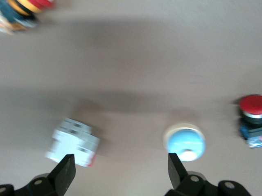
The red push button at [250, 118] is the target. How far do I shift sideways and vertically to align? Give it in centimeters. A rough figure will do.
right by 18 cm, up by 2 cm
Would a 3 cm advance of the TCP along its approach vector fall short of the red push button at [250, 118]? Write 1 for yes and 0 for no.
1
